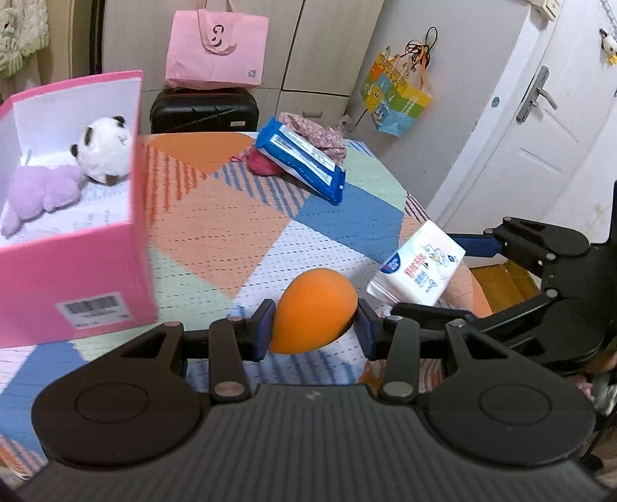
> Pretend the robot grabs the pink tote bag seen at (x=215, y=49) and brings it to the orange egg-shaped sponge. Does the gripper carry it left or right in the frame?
Right.
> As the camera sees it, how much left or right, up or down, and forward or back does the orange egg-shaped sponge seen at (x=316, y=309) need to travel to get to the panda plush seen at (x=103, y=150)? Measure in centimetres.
21.5 cm to the left, 12.2 cm up, 10.0 cm forward.
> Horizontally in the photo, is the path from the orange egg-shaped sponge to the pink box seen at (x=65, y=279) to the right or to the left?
Left.
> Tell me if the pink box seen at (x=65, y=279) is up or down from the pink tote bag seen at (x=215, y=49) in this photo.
Down.
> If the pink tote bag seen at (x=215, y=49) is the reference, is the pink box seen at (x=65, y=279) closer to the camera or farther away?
Closer.
